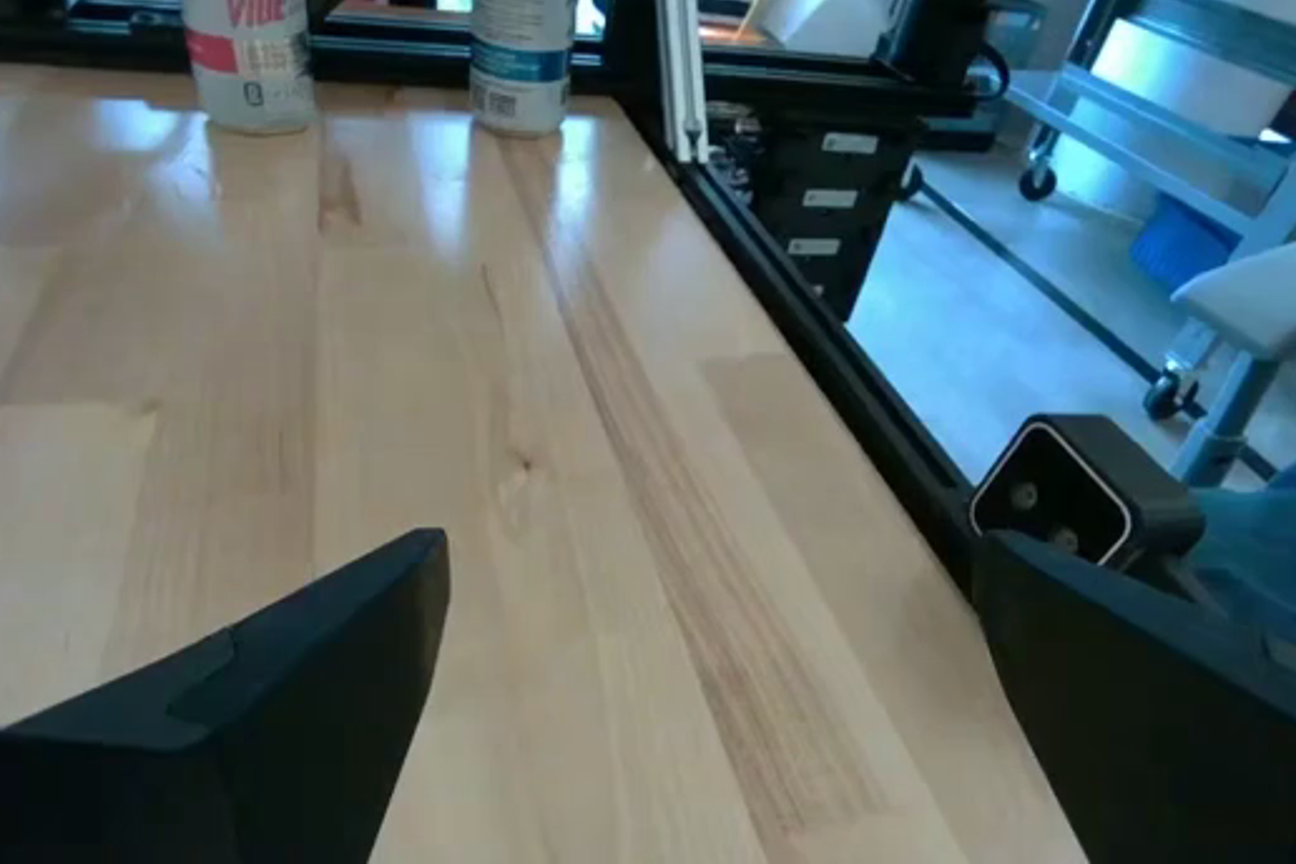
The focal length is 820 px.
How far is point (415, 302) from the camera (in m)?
0.327
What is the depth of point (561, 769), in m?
0.190
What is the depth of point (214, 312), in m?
0.302
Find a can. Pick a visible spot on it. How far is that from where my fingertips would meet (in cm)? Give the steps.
Where the fingertips would meet: at (708, 562), depth: about 11.0 cm
Can: at (242, 6), depth: about 38.6 cm
Forward = object depth - fingertip depth = 38.6 - 11.0 = 27.6 cm
Right of the fingertips: about -19.7 cm
Down from the fingertips: about -21.7 cm
Straight-line distance = sqrt(forward^2 + right^2 + down^2) = sqrt(27.6^2 + (-19.7)^2 + (-21.7)^2) = 40.3 cm
